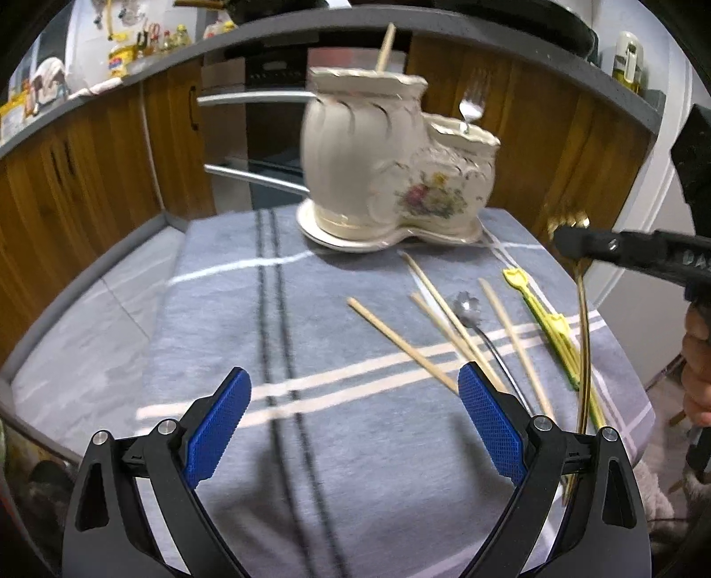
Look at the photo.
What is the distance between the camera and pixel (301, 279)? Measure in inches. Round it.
About 8 inches.
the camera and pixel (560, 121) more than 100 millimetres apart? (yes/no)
Yes.
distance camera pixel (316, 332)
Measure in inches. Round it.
About 7 inches.
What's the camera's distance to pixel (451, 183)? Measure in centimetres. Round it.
About 20 centimetres.
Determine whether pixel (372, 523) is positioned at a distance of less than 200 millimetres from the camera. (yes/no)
Yes.
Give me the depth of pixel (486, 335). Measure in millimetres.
About 192 millimetres.
